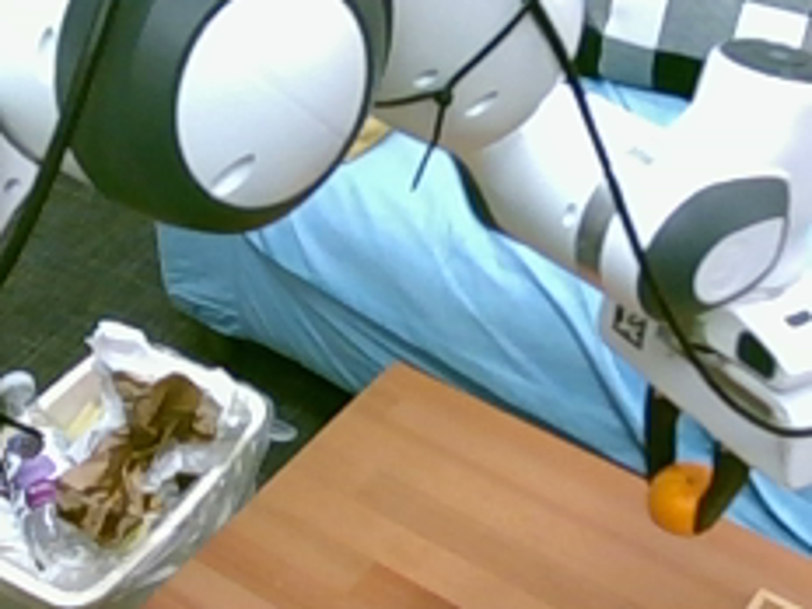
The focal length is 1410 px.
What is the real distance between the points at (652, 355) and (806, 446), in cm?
14.0
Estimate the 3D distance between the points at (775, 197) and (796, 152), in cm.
3.5
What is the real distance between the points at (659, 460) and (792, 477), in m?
0.145
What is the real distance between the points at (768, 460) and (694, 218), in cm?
21.6
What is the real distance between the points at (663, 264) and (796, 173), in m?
0.110
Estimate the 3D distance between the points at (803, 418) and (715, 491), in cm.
12.8
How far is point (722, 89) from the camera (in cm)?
78.0
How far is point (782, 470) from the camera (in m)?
0.894
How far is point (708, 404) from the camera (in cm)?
93.6
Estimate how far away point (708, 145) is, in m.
0.767
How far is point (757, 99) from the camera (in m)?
0.772
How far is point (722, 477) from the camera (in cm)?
96.4
